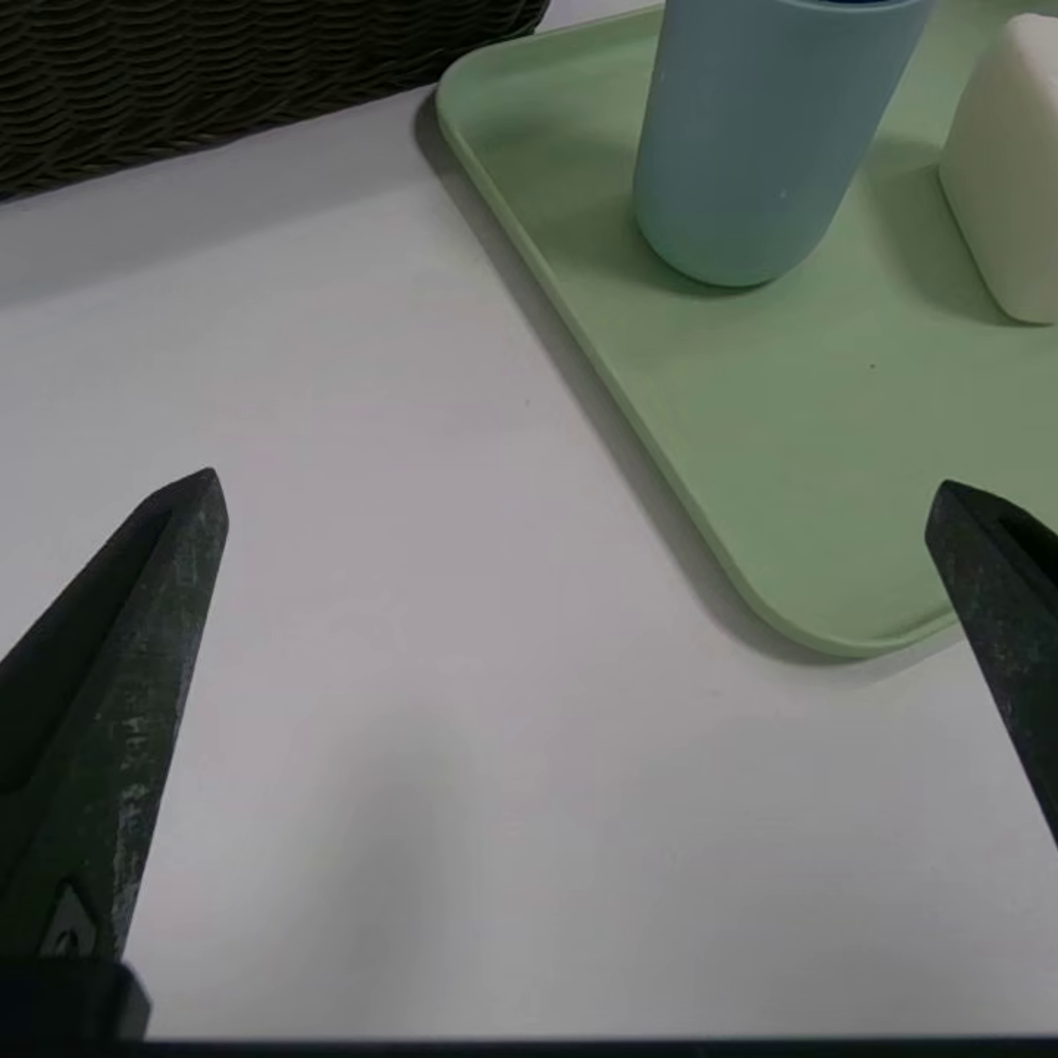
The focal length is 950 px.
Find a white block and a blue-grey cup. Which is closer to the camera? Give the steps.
White block: at (1052, 174), depth ≈ 28.5 cm
Blue-grey cup: at (778, 71), depth ≈ 24.2 cm
Comparison: 24.2 < 28.5
Answer: blue-grey cup
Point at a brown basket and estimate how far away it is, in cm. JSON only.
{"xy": [34, 93], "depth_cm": 28.6}
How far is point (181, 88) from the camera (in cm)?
31.3
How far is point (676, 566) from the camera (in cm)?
26.8
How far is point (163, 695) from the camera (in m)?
0.10
